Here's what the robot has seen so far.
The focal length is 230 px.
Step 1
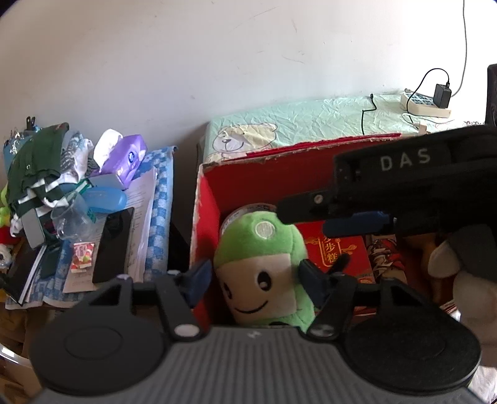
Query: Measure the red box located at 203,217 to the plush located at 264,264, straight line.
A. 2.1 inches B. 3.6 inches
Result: B
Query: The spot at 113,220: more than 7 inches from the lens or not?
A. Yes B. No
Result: A
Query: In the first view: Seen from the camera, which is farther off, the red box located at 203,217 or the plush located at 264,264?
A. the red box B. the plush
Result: A
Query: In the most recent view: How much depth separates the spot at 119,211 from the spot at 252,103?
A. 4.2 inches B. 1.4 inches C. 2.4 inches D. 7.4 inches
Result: D
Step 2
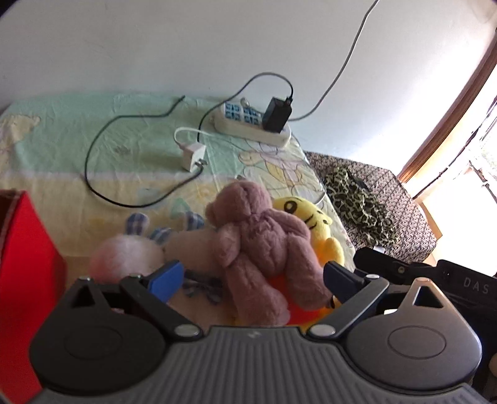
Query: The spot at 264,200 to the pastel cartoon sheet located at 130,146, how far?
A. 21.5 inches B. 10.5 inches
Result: B
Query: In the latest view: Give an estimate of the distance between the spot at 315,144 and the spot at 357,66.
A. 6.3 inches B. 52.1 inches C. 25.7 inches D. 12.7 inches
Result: D
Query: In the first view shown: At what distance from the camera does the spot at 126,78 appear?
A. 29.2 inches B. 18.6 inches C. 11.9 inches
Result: B
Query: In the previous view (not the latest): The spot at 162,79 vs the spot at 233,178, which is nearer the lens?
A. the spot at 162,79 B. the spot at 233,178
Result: B
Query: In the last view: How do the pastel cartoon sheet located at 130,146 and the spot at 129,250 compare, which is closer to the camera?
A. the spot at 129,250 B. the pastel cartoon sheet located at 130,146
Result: A
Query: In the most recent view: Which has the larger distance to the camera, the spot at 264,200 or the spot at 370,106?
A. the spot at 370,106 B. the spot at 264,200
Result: A
